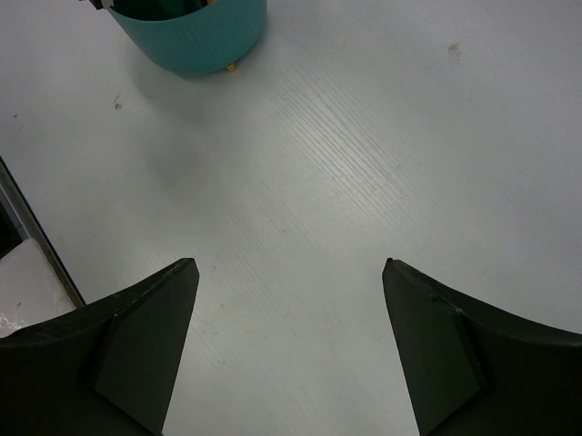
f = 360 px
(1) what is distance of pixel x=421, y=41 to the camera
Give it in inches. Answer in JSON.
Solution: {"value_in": 14.1}
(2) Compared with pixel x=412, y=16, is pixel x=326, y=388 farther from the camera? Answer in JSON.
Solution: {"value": false}
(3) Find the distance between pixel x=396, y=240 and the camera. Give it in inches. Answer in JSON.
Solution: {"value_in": 12.5}
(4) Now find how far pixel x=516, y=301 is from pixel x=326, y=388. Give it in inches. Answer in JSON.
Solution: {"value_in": 6.8}
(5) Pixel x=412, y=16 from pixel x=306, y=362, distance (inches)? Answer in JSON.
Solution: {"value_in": 14.0}
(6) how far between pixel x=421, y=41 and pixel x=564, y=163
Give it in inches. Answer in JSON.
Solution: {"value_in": 6.9}
